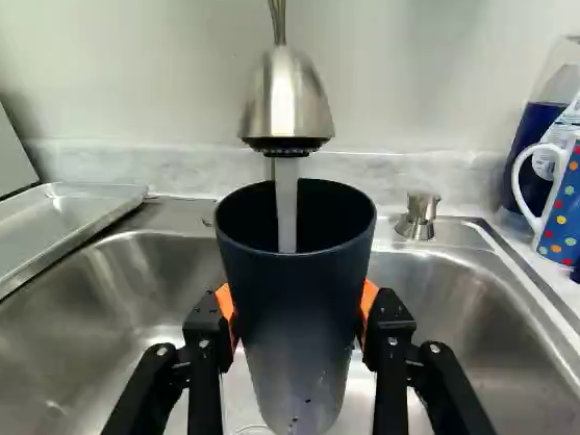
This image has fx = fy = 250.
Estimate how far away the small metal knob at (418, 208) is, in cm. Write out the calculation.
Real span ≈ 6.7 cm
Edge pixels: (413, 239), (421, 191)
Span in pixels = sqrt((421 - 413)^2 + (239 - 191)^2) = 49 px
Depth = focal length * real span / span in pixels = 250 * 6.7 / 49 = 34.2 cm
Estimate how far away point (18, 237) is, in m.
0.363
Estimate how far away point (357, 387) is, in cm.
37.0
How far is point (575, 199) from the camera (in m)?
0.261
